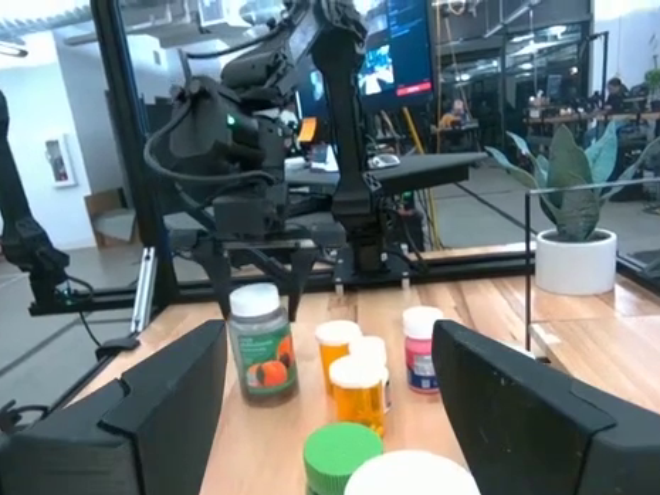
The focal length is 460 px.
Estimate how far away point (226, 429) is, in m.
0.441
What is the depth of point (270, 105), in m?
0.454
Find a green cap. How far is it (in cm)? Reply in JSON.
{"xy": [344, 444], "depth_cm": 25.7}
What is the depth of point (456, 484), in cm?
18.0
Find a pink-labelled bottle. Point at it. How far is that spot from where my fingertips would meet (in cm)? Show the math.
Where the fingertips would meet: at (339, 337), depth ≈ 10.9 cm
Pink-labelled bottle: at (419, 316), depth ≈ 44.6 cm
Ahead = object depth - fingertip depth = 44.6 - 10.9 = 33.7 cm
Right of the fingertips ≈ 11.0 cm
Down from the fingertips ≈ 3.8 cm
Straight-line distance = √(ahead² + right² + down²) = √(33.7² + 11.0² + 3.8²) = 35.7 cm
